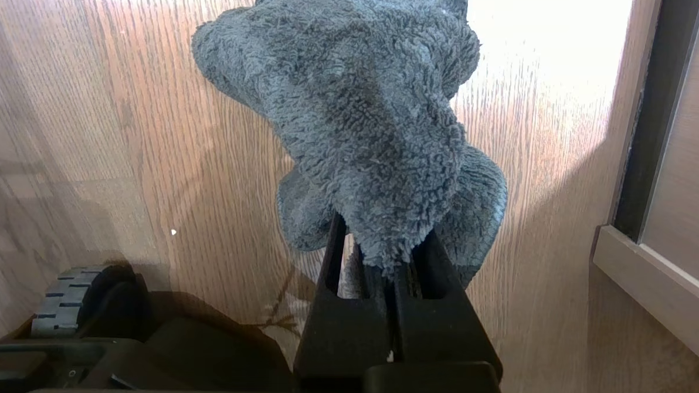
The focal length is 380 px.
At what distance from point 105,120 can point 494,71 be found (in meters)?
0.453

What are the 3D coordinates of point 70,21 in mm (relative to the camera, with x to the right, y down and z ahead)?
(-303, -190, 400)

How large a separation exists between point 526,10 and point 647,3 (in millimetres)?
121

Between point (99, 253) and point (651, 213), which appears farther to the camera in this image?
point (99, 253)

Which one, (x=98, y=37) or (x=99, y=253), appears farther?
(x=99, y=253)

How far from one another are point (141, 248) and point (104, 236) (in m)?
0.052

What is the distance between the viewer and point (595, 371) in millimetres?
566

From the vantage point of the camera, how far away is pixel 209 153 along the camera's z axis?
45.6 cm

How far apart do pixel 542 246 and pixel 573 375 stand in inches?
9.54

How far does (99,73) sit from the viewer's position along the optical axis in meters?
0.421

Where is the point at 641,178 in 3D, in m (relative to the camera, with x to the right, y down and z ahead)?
(0.320, -0.020, 0.408)

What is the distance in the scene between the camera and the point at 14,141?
453 millimetres

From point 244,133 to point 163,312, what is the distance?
30.7 centimetres

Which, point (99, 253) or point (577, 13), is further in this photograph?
point (99, 253)

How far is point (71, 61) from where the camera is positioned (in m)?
0.416

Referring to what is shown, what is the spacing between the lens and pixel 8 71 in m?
0.421

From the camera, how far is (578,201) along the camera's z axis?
0.460 meters

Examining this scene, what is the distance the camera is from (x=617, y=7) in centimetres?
38.1

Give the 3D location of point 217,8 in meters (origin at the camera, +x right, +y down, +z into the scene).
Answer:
(-0.139, -0.198, 0.391)

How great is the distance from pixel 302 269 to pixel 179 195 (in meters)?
0.188

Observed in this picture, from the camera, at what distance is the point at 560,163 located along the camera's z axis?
0.444 m
